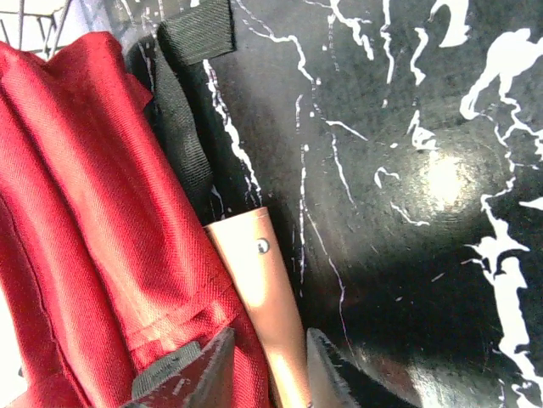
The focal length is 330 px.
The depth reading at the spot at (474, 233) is 87 millimetres.
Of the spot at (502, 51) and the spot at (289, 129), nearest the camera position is the spot at (502, 51).
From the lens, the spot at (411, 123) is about 90 millimetres away.
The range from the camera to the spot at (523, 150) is 73 millimetres.
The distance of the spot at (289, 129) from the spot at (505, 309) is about 86 millimetres.
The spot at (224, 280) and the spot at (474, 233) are 81 millimetres apart.
